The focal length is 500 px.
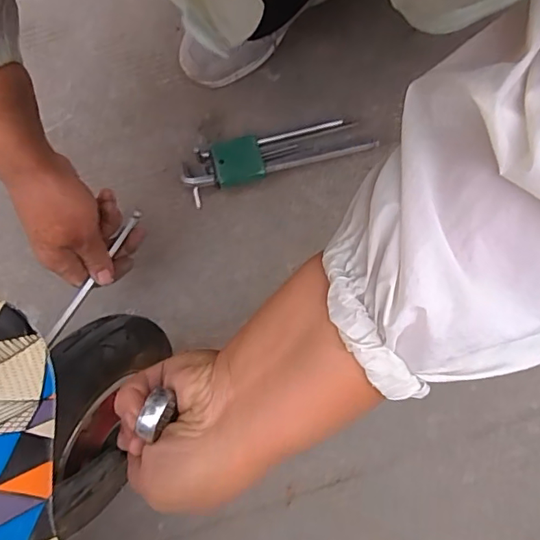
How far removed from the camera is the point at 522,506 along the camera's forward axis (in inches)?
17.75

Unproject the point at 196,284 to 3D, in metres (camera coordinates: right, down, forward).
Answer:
(-0.076, 0.015, 0.516)

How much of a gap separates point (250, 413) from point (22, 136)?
28.2 cm

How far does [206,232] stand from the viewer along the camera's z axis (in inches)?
20.84

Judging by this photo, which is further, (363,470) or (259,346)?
(363,470)

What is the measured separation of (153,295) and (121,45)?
301 millimetres

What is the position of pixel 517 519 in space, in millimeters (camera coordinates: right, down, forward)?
(222, 224, 449)

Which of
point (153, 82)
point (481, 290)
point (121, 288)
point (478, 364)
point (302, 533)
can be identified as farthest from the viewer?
point (153, 82)

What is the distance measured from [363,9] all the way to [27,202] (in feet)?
1.42

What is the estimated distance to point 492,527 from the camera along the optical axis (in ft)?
1.47

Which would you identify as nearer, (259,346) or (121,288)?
(259,346)

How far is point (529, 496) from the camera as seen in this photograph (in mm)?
452

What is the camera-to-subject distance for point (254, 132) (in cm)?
53.9

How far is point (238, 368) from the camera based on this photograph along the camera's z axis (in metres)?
0.23

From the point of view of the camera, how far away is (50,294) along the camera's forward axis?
0.53 meters

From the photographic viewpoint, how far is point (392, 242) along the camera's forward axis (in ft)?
0.64

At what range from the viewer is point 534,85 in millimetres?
179

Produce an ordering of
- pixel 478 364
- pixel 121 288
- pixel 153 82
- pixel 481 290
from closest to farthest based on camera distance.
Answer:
pixel 481 290
pixel 478 364
pixel 121 288
pixel 153 82

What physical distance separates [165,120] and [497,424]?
0.46m

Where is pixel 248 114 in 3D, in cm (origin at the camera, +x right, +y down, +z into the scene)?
(-2.3, -17.1, 55.0)

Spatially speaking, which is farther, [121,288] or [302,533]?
[121,288]

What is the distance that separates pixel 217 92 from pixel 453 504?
1.585 ft

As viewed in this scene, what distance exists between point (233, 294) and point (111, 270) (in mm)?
124
